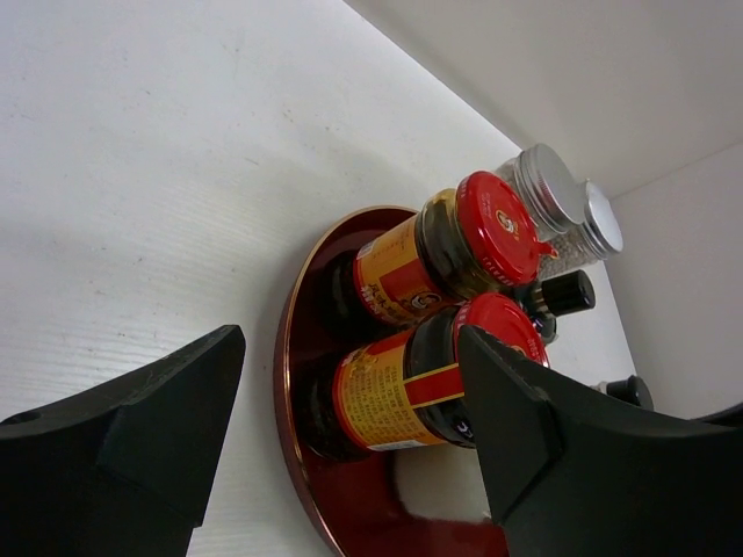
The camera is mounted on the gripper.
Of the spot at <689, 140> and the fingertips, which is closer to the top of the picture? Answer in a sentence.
The spot at <689, 140> is closer to the top edge than the fingertips.

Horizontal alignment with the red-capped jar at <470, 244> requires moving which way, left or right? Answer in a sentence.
Relative to my fingers, the red-capped jar at <470, 244> is on my right.

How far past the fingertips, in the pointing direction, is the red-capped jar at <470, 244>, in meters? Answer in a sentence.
The forward distance from the fingertips along the approach axis to the red-capped jar at <470, 244> is 0.075 m.

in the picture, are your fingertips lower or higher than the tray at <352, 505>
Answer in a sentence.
The fingertips are higher in the picture.

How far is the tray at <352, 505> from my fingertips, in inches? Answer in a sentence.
The distance from the fingertips to the tray at <352, 505> is 6.8 in.

